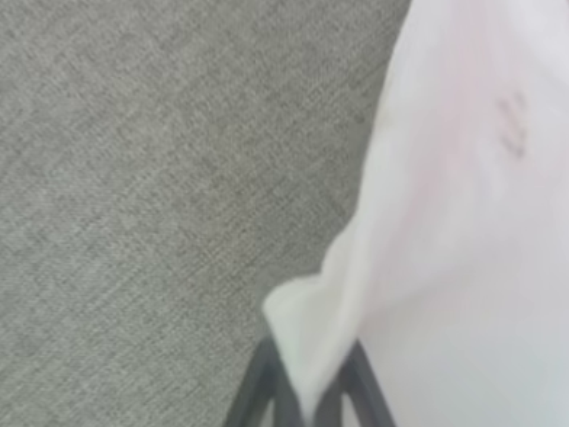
Taking depth into account, the surface at (61, 176) and the surface at (70, 84) are 2.3 centimetres apart.
The surface at (41, 285) is at a depth of 18.1 centimetres.
The actual distance between the surface at (41, 285) and the surface at (222, 234) is close to 4.7 centimetres.
